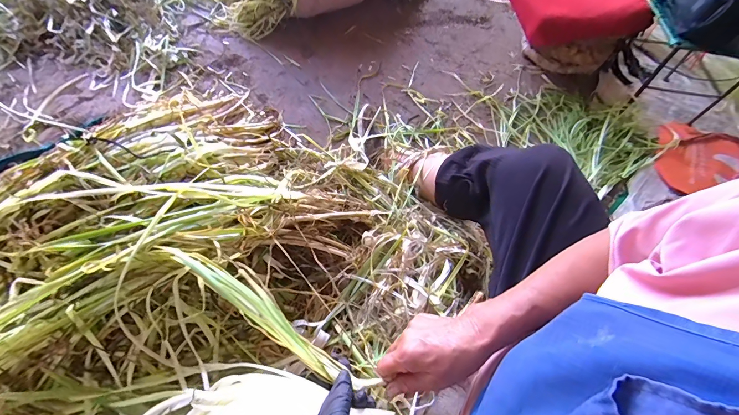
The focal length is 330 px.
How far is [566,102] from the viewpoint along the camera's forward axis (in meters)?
1.09

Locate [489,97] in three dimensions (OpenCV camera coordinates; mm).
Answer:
(386, -352, 1062)

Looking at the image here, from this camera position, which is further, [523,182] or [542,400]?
[523,182]

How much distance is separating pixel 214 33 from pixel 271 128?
2.263 feet

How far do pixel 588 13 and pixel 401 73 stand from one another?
1.997 feet

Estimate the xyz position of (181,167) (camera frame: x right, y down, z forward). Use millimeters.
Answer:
(-318, -68, 560)

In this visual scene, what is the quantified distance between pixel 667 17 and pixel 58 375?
1614 mm

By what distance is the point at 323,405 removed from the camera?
35.6cm

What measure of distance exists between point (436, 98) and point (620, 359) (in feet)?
3.21

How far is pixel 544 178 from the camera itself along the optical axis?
0.51 metres

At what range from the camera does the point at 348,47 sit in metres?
1.24

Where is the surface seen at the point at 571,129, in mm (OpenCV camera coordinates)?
(598, -230, 979)

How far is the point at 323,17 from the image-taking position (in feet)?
3.90

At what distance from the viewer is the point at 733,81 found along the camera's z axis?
1.10 meters

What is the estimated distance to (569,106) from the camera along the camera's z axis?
3.518 ft

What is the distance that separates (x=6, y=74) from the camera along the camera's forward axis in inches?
39.92

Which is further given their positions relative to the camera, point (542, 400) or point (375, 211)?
point (375, 211)

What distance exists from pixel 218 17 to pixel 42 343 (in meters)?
1.15

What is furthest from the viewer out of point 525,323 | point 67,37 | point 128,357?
point 67,37

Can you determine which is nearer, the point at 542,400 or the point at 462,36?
the point at 542,400

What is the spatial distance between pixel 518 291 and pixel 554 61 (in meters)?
1.10

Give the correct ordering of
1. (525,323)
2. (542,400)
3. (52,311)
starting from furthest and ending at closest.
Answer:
(52,311)
(525,323)
(542,400)

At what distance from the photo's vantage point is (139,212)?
0.51 m
